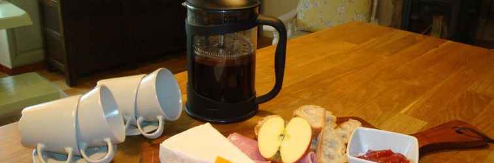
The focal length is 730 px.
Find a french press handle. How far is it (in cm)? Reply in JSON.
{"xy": [277, 56], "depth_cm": 112.9}
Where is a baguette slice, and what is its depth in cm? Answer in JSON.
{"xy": [312, 117], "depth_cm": 110.7}
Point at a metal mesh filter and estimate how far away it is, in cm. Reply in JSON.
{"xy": [222, 46], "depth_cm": 111.6}
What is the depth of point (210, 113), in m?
1.149
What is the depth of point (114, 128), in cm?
100.9
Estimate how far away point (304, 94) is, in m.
1.274
